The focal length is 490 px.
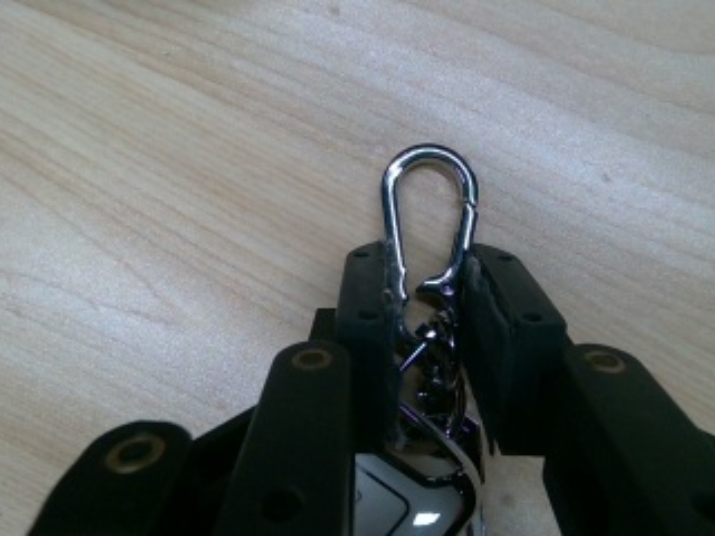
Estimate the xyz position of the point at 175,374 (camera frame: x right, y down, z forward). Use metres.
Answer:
(-0.042, 0.025, 0.115)

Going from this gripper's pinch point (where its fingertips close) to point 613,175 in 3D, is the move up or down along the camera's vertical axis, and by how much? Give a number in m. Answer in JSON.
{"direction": "up", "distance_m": 0.028}

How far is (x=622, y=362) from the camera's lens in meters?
0.069

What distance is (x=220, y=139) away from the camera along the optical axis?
0.376 feet

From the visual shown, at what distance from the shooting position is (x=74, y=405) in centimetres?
11.6

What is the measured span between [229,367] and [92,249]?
0.137ft

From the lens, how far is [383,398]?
0.077 meters

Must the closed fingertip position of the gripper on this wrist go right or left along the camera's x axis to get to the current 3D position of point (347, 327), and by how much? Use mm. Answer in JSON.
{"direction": "left", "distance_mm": 17}

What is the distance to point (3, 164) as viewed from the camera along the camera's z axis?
0.117m

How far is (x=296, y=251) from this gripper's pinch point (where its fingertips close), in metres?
0.032

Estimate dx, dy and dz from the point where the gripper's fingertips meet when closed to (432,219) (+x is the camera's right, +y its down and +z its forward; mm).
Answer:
(1, -18, 0)

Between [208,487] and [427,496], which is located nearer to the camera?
[208,487]

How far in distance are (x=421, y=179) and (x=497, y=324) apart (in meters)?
0.048

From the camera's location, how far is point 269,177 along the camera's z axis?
11.4 cm

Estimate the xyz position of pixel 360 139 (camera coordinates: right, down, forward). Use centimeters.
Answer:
(0.1, -3.0, 11.3)

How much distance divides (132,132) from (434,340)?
84 millimetres

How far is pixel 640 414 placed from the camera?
5.8 centimetres

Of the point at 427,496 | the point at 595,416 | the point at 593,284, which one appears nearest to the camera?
the point at 595,416

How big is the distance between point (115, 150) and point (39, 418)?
6.5cm

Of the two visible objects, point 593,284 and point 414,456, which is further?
point 593,284

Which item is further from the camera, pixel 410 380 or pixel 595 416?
pixel 410 380

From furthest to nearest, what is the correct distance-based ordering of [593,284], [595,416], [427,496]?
1. [593,284]
2. [427,496]
3. [595,416]

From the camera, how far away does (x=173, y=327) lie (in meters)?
0.115

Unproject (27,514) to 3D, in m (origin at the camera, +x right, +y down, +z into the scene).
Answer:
(-0.076, 0.057, 0.116)

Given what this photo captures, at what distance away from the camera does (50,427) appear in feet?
0.383

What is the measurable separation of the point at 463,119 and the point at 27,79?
0.102 m
